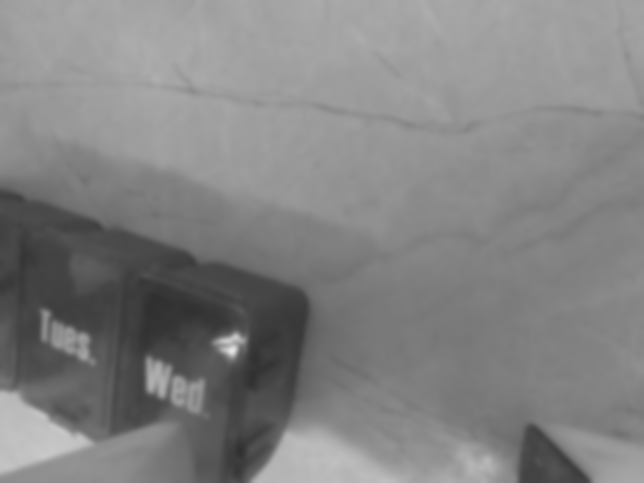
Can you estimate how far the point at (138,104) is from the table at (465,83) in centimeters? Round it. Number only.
7
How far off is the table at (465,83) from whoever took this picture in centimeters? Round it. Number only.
9
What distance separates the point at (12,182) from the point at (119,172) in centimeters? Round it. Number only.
4
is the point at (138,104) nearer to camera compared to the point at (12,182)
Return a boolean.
True
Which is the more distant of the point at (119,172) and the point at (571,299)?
point at (119,172)
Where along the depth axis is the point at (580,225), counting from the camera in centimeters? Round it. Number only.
8
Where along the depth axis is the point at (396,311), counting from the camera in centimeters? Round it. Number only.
10
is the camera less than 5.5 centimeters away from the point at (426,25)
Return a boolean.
False
